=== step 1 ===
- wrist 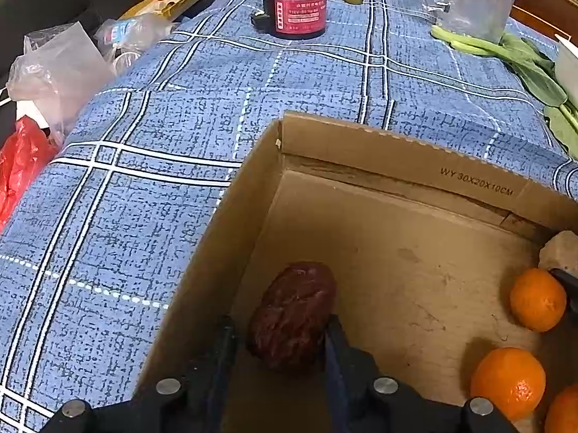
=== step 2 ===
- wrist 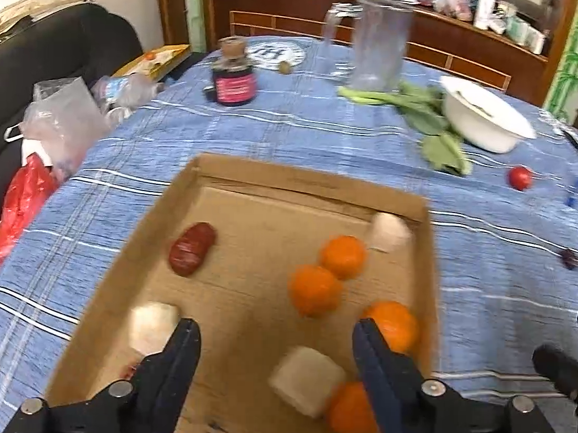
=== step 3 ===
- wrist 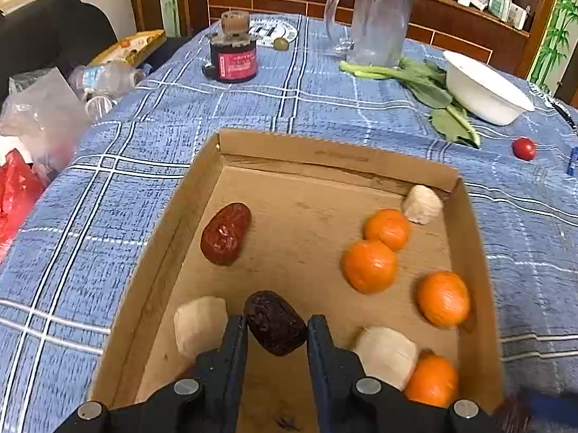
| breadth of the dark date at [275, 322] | 0.018 meters |
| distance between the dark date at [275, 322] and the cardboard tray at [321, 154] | 0.165 meters |
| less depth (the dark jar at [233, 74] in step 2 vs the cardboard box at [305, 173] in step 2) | The cardboard box |
